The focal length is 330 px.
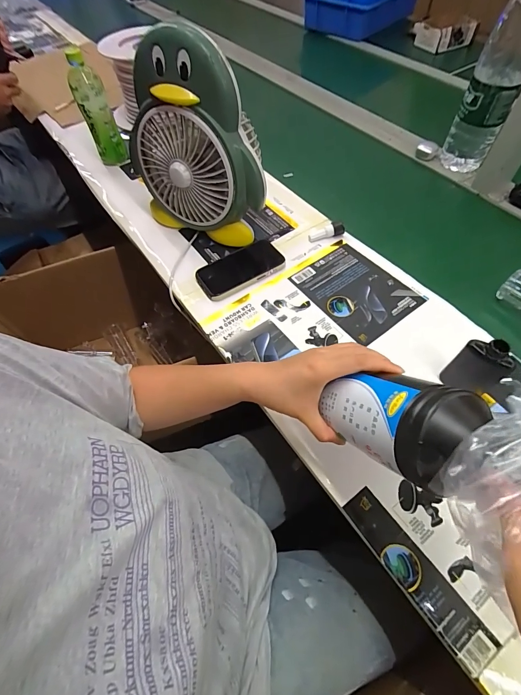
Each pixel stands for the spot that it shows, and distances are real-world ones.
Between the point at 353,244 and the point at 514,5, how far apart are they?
0.426 meters

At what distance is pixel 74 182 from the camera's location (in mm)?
1163

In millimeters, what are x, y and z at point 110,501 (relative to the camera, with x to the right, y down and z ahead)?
(-122, 125, 272)

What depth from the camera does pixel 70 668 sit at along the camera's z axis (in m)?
0.197

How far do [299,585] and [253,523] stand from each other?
111mm

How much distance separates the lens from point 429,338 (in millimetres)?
520

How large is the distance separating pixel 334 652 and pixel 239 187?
683 mm

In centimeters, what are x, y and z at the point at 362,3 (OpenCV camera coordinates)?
(34.0, -114.4, 111.5)

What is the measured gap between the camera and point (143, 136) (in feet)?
1.804

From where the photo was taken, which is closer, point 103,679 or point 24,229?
point 103,679

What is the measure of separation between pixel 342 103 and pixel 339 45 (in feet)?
1.849

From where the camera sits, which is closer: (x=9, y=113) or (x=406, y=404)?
(x=406, y=404)

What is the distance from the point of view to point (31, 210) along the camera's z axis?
1.163 meters

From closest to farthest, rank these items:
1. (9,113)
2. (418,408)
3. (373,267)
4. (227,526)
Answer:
1. (418,408)
2. (227,526)
3. (373,267)
4. (9,113)

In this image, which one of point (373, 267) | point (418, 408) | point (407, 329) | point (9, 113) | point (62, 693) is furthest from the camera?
point (9, 113)

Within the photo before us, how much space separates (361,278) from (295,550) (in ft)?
1.552

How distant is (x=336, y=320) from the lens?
1.759 feet

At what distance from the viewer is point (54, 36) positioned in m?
1.400

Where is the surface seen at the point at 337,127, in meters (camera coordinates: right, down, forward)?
(0.222, -0.634, 0.968)

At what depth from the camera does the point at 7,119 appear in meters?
1.035

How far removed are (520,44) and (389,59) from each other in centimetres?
76.7

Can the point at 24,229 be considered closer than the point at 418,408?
No

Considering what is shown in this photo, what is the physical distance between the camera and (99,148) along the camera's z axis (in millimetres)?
784
